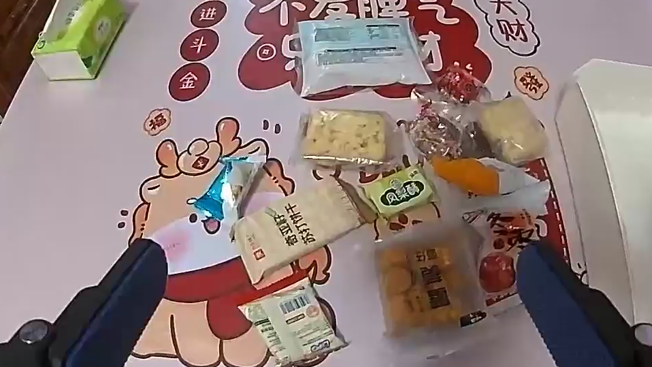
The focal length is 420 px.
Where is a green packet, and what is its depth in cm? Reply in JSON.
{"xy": [401, 190], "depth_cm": 39.5}
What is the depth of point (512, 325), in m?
0.328
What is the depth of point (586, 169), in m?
0.371
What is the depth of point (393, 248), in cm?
34.3
